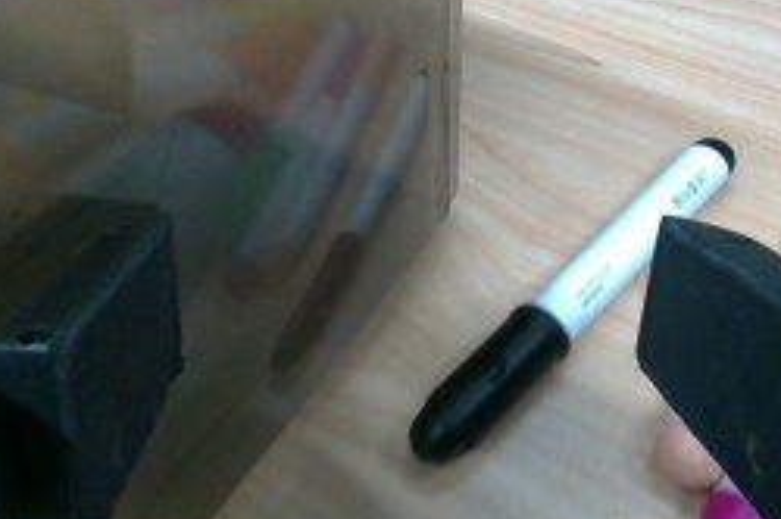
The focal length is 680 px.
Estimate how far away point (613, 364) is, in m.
0.174
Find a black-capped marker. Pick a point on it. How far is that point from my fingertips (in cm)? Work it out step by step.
Where the fingertips would meet: pixel (396, 267), depth ~ 11.2 cm
Black-capped marker: pixel (526, 345), depth ~ 16.3 cm
Forward = object depth - fingertip depth = 16.3 - 11.2 = 5.1 cm
Right of the fingertips ~ 3.5 cm
Down from the fingertips ~ 2.2 cm
Distance = sqrt(forward**2 + right**2 + down**2) = sqrt(5.1**2 + 3.5**2 + 2.2**2) = 6.6 cm
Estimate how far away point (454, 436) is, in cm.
15.4
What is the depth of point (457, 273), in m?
0.196
